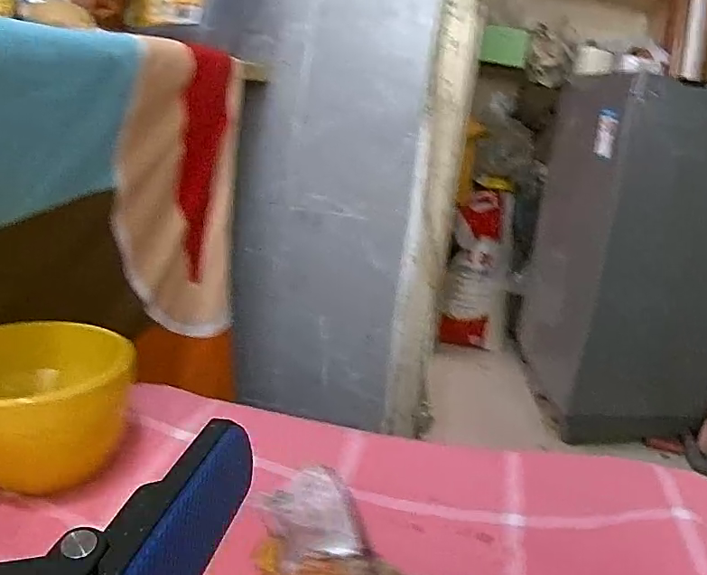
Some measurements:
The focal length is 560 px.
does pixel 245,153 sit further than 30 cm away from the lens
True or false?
True.
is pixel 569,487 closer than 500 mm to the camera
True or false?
True.
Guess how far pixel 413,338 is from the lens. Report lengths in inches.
Approx. 29.2 in.
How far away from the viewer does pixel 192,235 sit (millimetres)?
Approx. 516 mm.
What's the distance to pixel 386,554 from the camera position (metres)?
Approx. 0.267 m.
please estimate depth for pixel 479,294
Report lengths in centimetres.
Approx. 158.9 cm.
